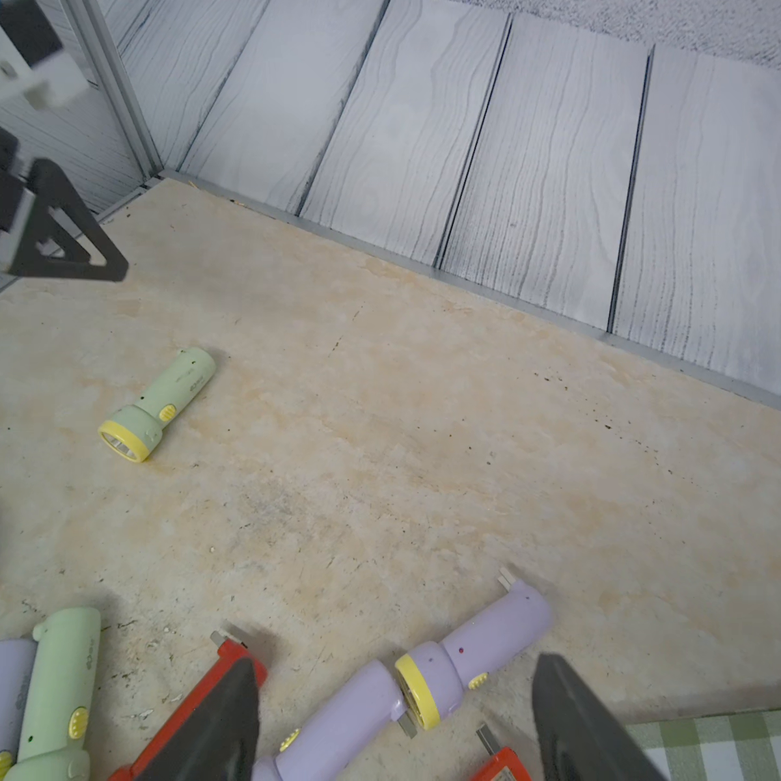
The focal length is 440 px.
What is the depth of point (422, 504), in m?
0.40
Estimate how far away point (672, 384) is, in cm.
47.3
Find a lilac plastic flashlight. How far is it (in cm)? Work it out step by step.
Pixel: (495, 624)
Opposite edges: (406, 701), (540, 594)
Size in pixels = sqrt((540 - 406)^2 + (701 - 594)^2) = 171 px
Real size ≈ 11.9 cm
Depth = focal length * real size / size in pixels = 440 * 11.9 / 171 = 30.6 cm
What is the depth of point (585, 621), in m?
0.35
